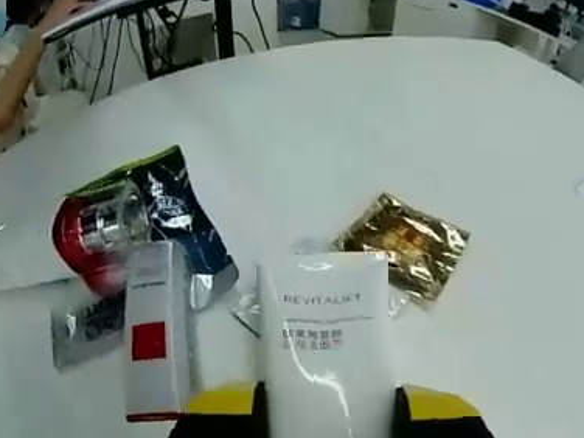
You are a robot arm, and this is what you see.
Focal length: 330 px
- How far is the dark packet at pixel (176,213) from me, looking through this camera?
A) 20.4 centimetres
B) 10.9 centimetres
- A) 20.4 centimetres
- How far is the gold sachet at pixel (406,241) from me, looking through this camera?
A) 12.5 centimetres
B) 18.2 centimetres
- B) 18.2 centimetres
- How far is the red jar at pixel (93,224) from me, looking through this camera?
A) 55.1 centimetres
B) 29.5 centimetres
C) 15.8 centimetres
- C) 15.8 centimetres
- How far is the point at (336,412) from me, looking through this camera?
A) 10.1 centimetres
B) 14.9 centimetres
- A) 10.1 centimetres
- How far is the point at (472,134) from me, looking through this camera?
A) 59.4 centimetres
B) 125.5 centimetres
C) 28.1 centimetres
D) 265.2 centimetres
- C) 28.1 centimetres
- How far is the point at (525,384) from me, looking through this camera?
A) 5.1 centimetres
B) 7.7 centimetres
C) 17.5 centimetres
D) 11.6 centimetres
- D) 11.6 centimetres
